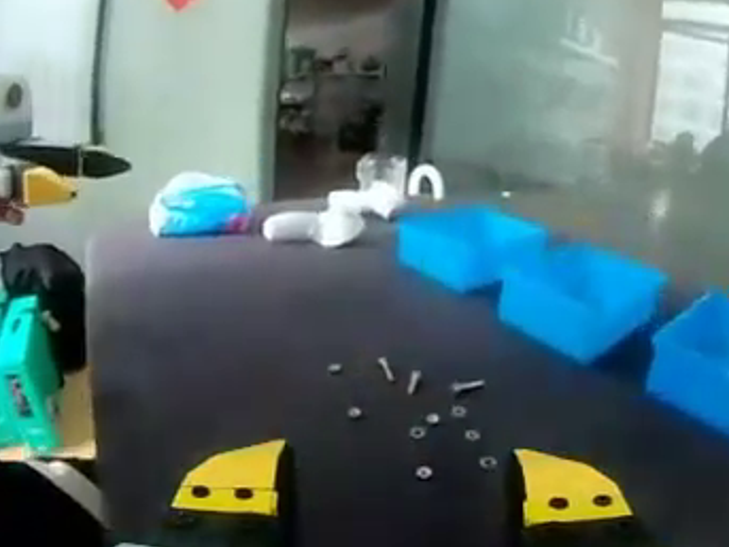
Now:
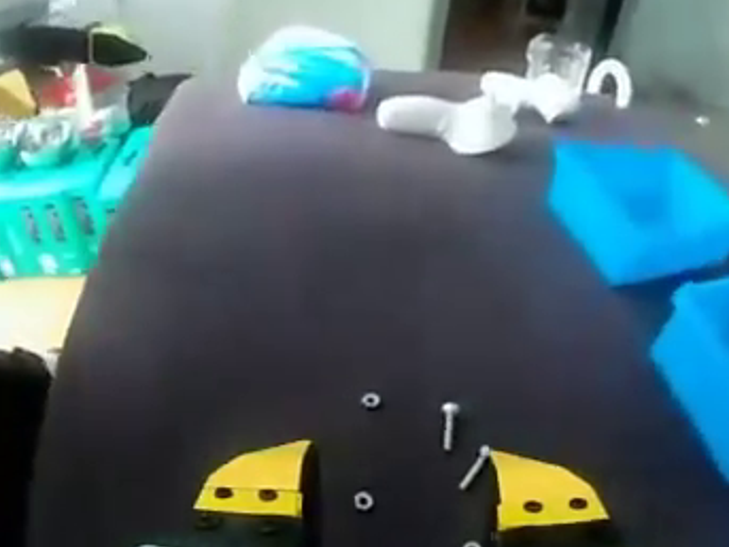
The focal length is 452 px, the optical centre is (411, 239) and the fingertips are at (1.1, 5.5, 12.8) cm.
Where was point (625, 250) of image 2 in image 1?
[462, 266]
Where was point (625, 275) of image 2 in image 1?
[466, 284]
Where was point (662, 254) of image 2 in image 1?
[487, 264]
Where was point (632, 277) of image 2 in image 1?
[471, 284]
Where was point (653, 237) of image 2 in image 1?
[477, 252]
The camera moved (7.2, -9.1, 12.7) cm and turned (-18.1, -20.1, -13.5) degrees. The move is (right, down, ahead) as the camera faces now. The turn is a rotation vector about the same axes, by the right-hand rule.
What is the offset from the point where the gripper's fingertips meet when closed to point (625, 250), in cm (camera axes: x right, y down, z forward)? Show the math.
Same point in image 1: (462, 266)
Lens distortion: noticeable, but triangulation still works here
Without the rotation = (462, 266) rotated by (18.1, 20.1, 13.5) degrees = (650, 149)
Parallax in y = 149 - 250 = -101 px
Pixels from centre = 149 - 239 = -90 px
Depth = (focal length * move down - pixels from centre * move ahead) / parallax = (452 * (-9.1) - (-90) * 12.7) / (-101) = (-4113.2 - (-1143)) / (-101) = -2970.2 / (-101) = 29.4 cm
Right of the camera ~ 15.1 cm
Down from the camera ~ 0.7 cm
From the fingertips = (right, down, depth) - fingertips = (15.1, 0.7, 29.4) - (1.1, 5.5, 12.8) = (14.0, -4.8, 16.6) cm
Between the fingers? no
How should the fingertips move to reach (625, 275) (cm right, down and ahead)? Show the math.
Same point in image 1: (466, 284)
Lens distortion: noticeable, but triangulation still works here
Without the rotation = (466, 284) rotated by (18.1, 20.1, 13.5) degrees = (648, 170)
Parallax in y = 170 - 275 = -105 px
Pixels from centre = 170 - 239 = -69 px
Depth = (focal length * move down - pixels from centre * move ahead) / parallax = (452 * (-9.1) - (-69) * 12.7) / (-105) = (-4113.2 - (-876.3)) / (-105) = -3236.9 / (-105) = 30.8 cm
Right of the camera ~ 15.9 cm
Down from the camera ~ 2.6 cm
From the fingertips = (right, down, depth) - fingertips = (15.9, 2.6, 30.8) - (1.1, 5.5, 12.8) = (14.8, -2.9, 18.0) cm
Between the fingers? no
